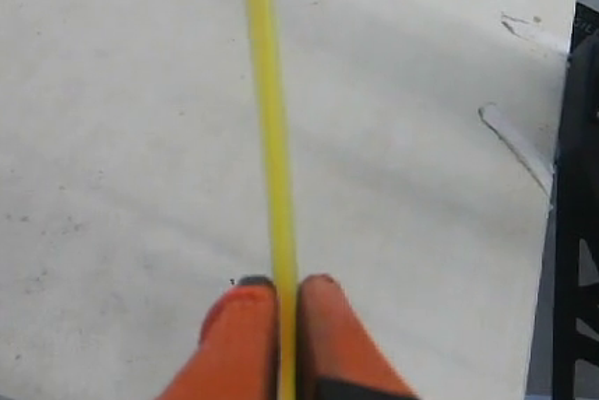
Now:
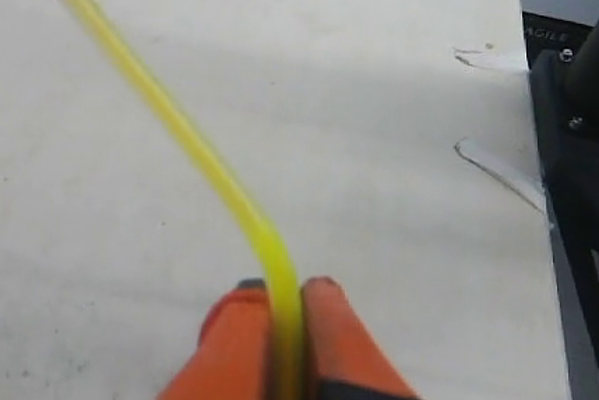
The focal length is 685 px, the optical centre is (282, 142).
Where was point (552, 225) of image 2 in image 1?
[551, 207]
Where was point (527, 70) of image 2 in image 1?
[567, 52]
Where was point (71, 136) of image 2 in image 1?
[109, 5]
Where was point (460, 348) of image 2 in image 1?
[437, 298]
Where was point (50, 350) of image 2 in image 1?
[53, 204]
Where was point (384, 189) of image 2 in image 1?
[401, 133]
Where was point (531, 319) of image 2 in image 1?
[510, 288]
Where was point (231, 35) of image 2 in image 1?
out of view
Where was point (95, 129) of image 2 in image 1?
[134, 4]
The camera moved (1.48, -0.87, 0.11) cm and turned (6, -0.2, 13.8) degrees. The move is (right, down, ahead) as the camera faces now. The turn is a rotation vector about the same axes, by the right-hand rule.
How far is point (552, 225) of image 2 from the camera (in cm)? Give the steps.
Match in image 1: (551, 207)
Lens distortion: small
Corrected for the turn = (551, 207) rotated by (-6, 0.2, -13.8) degrees = (573, 212)
Disparity in x = 573 − 552 = 21 px
Pixels from centre = 573 − 282 = 291 px
Depth = (focal length × move right − pixels from centre × move ahead) ÷ disparity = (685 × 1.48 − 291 × 0.11) ÷ 21 = (1013.8 − 32.01) ÷ 21 = 981.79 ÷ 21 = 46.8 cm
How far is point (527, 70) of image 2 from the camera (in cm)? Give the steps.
Match in image 1: (567, 52)
Lens distortion: small
Corrected for the turn = (567, 52) rotated by (-6, 0.2, -13.8) degrees = (545, 59)
Disparity in x = 545 − 527 = 18 px
Pixels from centre = 545 − 282 = 263 px
Depth = (focal length × move right − pixels from centre × move ahead) ÷ disparity = (685 × 1.48 − 263 × 0.11) ÷ 18 = (1013.8 − 28.93) ÷ 18 = 984.87 ÷ 18 = 54.7 cm
